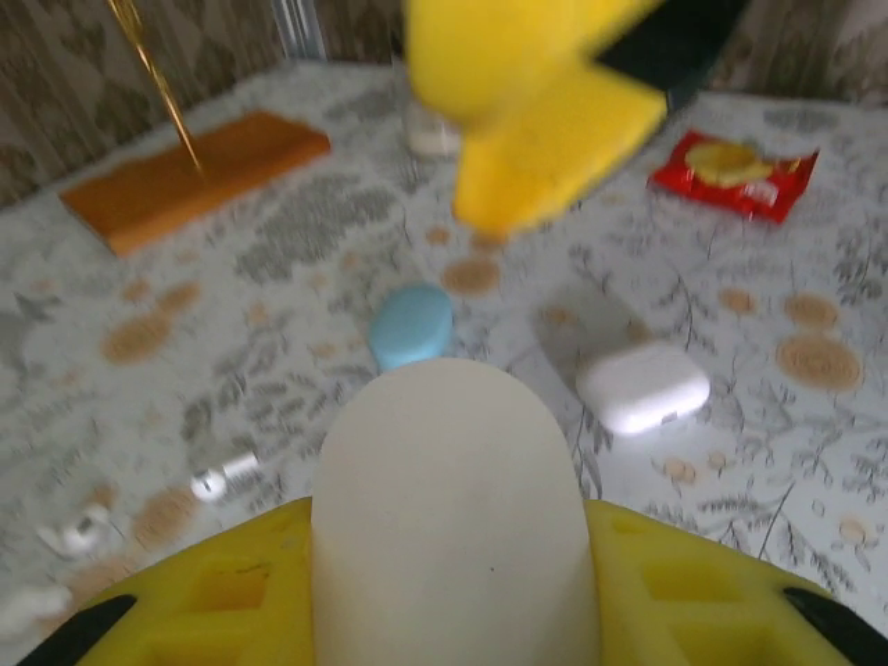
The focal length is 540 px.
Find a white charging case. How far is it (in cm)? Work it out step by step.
Pixel: (636, 389)
Opposite edges: (589, 407), (696, 366)
Span in pixels = √((696 - 589)² + (407 - 366)²) = 115 px
Actual span ≈ 5.6 cm
Depth = focal length × actual span / span in pixels = 540 × 5.6 / 115 = 26.3 cm
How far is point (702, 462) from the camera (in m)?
0.245
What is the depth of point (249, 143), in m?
0.512
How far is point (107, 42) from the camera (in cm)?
55.2
